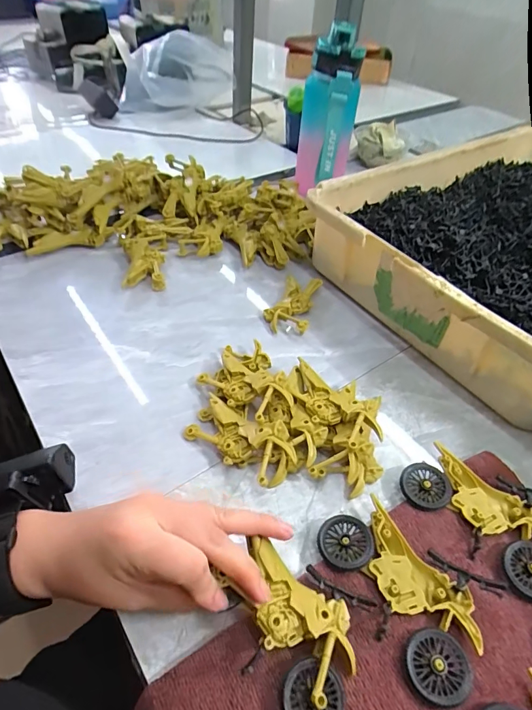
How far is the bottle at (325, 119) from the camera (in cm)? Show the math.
Edges: (337, 20), (313, 188)
True span ≈ 24.9 cm
Apparent span = √((337 − 313)² + (188 − 20)²) = 170 px
Focal length ≈ 420 px
Depth = focal length × true span / apparent span = 420 × 24.9 / 170 = 61.5 cm
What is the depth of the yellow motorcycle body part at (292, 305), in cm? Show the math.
Edges: (293, 277), (274, 333)
True span ≈ 6.8 cm
Apparent span = √((293 − 274)² + (333 − 277)²) = 59 px
Depth = focal length × true span / apparent span = 420 × 6.8 / 59 = 48.4 cm
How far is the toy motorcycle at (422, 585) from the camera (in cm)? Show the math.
Edges: (373, 496), (481, 656)
True span ≈ 12.8 cm
Apparent span = √((481 − 373)² + (656 − 496)²) = 193 px
Depth = focal length × true span / apparent span = 420 × 12.8 / 193 = 27.9 cm
